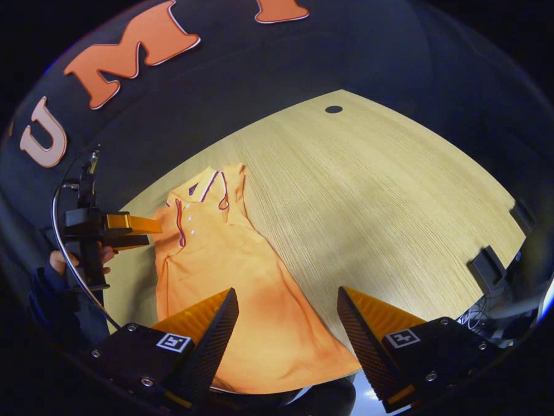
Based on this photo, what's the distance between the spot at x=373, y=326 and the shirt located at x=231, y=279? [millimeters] 271
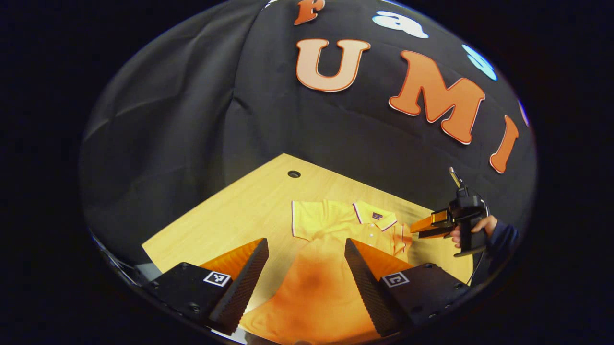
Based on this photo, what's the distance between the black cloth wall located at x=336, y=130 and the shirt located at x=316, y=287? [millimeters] 610
